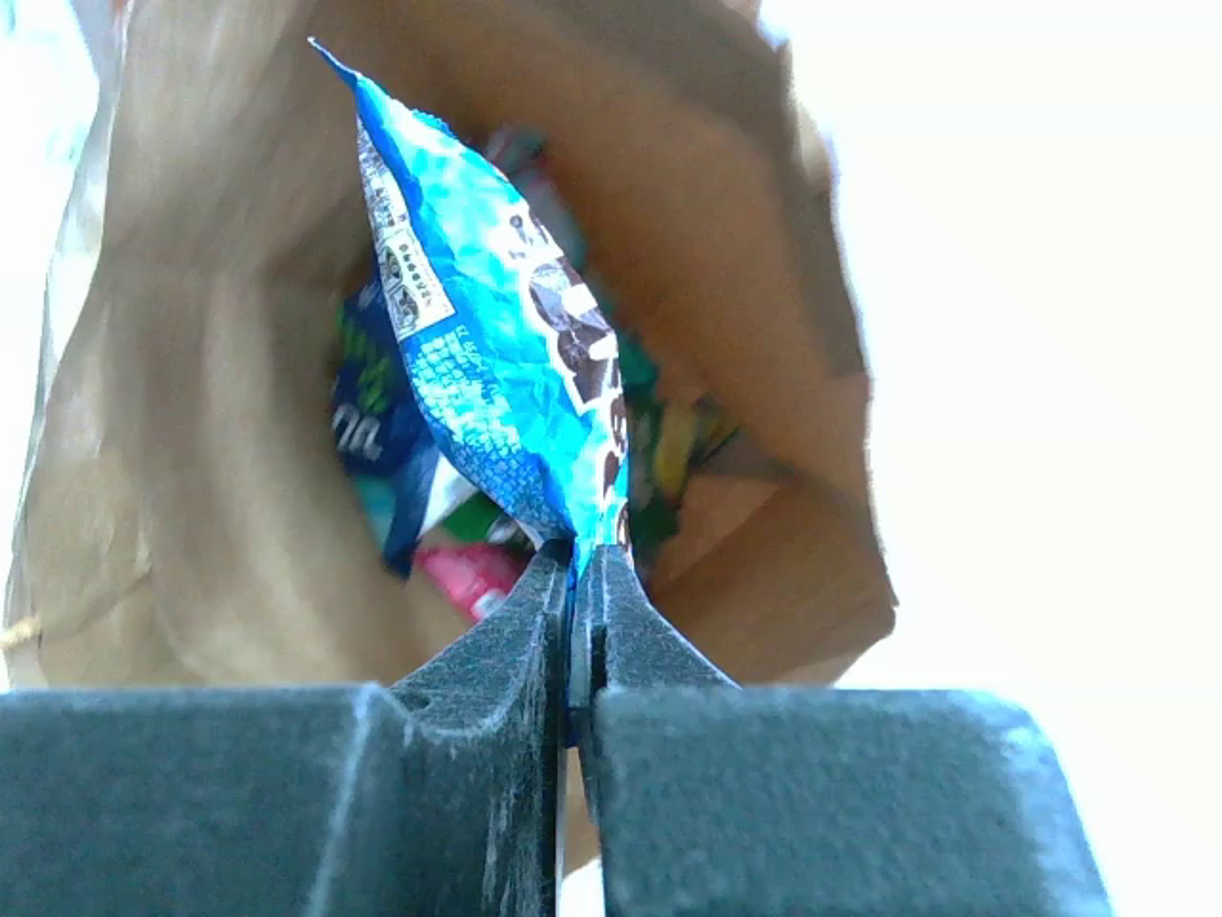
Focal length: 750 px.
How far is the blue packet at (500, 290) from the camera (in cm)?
13.5
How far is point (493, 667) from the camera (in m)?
0.085
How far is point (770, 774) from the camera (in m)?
0.032
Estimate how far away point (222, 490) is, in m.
0.278
